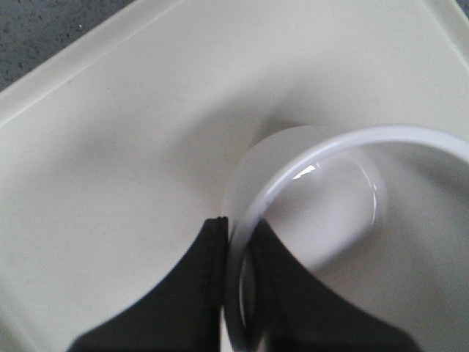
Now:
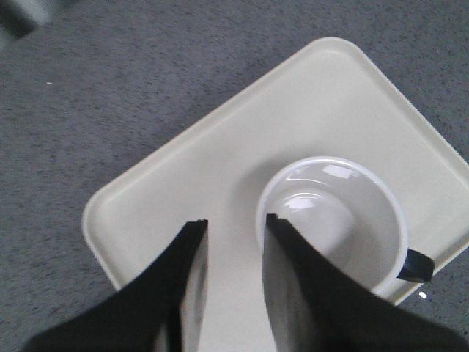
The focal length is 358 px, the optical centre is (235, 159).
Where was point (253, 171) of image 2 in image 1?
[205, 113]
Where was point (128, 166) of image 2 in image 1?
out of view
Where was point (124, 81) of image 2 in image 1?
out of view
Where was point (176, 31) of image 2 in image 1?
out of view
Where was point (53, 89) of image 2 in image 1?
out of view
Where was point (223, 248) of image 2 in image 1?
[157, 237]
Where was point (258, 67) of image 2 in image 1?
out of view
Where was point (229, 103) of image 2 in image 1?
out of view
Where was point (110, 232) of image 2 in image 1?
out of view
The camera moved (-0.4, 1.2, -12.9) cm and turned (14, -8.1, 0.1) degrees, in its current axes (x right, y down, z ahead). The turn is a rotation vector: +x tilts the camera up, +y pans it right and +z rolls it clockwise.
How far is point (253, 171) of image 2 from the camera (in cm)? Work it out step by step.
In image 1: (205, 113)
Lens distortion: small
Without the rotation = (205, 113) rotated by (-14, 8.1, -0.1) degrees = (256, 201)
Parallax in y = 201 − 171 = 30 px
Pixels from centre = 201 − 159 = 42 px
Depth = (focal length × move down − pixels from centre × move ahead) / parallax = (358 × 1.2 − 42 × (-12.9)) / 30 = (429.6 − (-541.8)) / 30 = 971.4 / 30 = 32.4 cm
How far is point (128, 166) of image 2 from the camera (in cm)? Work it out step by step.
In image 1: out of view, so can't triangulate
Depth ≈ 33.7 cm
